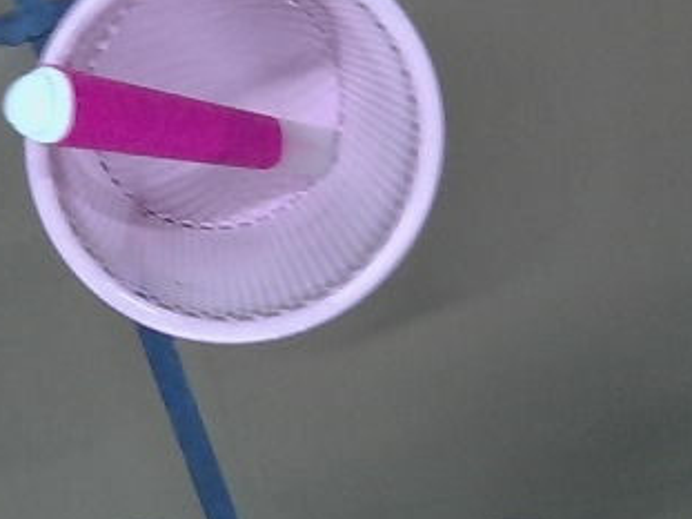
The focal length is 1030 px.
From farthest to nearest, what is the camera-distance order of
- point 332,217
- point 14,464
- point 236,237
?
1. point 14,464
2. point 236,237
3. point 332,217

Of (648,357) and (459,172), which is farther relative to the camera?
(648,357)

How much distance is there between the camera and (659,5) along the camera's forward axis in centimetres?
33.4

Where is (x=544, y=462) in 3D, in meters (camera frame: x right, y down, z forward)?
(0.068, 0.069, 0.367)

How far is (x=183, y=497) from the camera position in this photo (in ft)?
1.136

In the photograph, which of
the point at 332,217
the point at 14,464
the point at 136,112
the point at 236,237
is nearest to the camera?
the point at 136,112

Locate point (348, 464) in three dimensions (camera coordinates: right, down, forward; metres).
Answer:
(0.000, 0.069, 0.354)

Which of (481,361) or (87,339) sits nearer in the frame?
(87,339)

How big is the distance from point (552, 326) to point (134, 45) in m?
0.166

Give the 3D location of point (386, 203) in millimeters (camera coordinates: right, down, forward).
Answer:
(9, -13, 249)

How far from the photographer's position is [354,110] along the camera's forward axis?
298 mm

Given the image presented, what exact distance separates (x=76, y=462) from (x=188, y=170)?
0.104 m

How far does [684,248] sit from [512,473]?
0.313 ft

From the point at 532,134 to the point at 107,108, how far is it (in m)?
0.172

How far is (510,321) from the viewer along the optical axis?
13.85 inches

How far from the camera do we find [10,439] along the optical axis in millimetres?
331

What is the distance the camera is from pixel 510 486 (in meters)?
0.367

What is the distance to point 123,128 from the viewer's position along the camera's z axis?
210mm

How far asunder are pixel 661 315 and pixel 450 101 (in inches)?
4.14

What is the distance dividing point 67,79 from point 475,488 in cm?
22.5

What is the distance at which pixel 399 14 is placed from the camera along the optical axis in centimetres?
22.1

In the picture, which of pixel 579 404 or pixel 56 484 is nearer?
pixel 56 484

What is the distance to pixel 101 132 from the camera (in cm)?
20.4
